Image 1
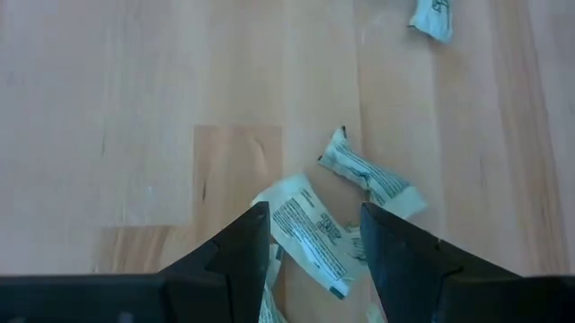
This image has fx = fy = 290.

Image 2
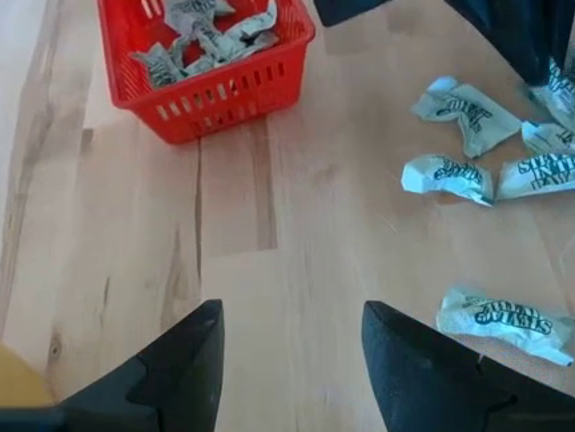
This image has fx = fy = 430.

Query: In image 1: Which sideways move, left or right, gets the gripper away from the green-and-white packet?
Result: left
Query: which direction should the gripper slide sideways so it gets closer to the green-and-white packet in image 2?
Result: right
